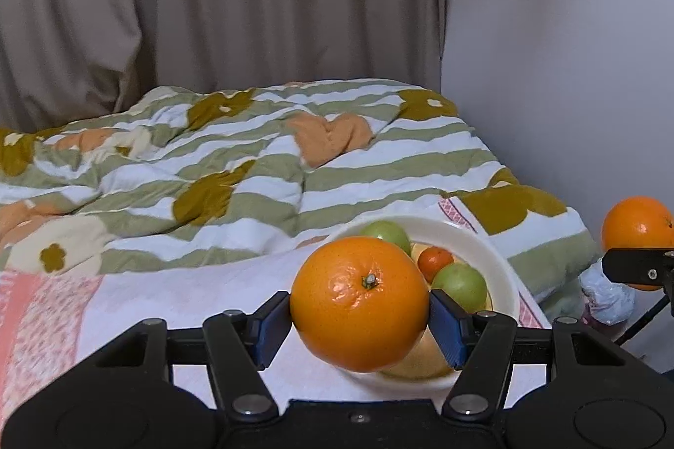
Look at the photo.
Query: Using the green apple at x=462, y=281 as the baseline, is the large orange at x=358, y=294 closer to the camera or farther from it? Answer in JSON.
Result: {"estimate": "closer"}
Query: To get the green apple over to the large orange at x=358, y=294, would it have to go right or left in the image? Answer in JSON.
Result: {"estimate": "left"}
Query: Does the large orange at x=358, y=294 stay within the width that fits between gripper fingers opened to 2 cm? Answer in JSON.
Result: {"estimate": false}
